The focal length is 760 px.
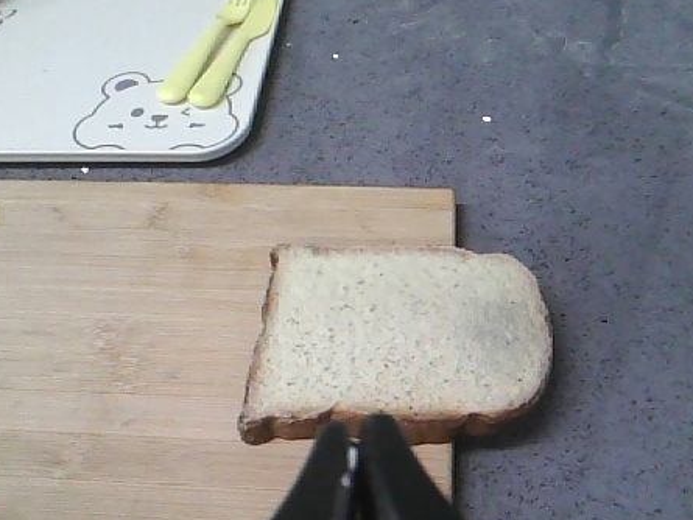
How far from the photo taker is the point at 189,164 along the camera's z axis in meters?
0.503

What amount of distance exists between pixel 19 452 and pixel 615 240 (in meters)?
0.325

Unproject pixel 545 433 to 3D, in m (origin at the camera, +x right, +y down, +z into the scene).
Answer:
(0.092, 0.080, 0.352)

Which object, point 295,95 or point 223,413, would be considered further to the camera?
point 295,95

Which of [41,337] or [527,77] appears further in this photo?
[527,77]

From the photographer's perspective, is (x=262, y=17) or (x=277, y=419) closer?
(x=277, y=419)

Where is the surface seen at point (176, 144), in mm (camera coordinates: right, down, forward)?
(-113, -77, 512)

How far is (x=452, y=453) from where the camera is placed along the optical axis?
33.8 cm

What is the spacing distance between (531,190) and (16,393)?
30.5cm

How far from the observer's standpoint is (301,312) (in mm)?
371

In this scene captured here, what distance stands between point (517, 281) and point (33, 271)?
0.851 ft

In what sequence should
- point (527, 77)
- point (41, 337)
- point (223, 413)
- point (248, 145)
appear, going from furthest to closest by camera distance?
1. point (527, 77)
2. point (248, 145)
3. point (41, 337)
4. point (223, 413)

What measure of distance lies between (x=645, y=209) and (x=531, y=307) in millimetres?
132

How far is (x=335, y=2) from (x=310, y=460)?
59.2cm

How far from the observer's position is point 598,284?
41.1 centimetres

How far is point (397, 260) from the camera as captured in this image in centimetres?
38.9

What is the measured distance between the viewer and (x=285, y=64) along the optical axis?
578mm

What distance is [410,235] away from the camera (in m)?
0.424

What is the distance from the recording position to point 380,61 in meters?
0.574

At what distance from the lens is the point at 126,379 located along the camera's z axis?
37.0 cm

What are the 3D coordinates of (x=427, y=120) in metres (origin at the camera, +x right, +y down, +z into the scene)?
(0.055, -0.094, 0.520)

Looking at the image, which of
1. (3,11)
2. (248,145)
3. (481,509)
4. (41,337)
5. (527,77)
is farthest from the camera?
(3,11)

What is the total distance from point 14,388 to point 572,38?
1.479 feet
